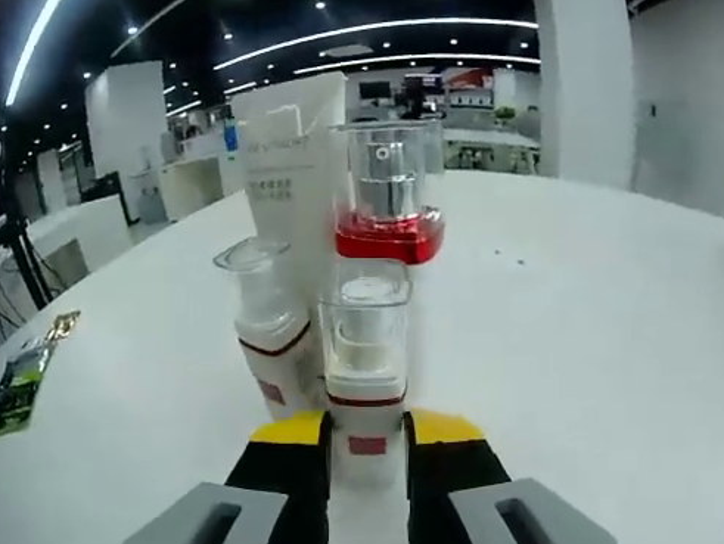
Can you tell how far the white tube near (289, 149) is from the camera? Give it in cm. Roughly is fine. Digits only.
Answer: 12
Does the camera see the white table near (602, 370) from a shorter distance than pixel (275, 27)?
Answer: yes
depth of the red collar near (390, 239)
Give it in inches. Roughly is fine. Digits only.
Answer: 4
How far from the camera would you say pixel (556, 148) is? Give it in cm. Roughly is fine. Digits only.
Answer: 194
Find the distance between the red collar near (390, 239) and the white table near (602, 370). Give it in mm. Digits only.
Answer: 216
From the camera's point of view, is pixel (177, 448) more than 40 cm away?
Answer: no
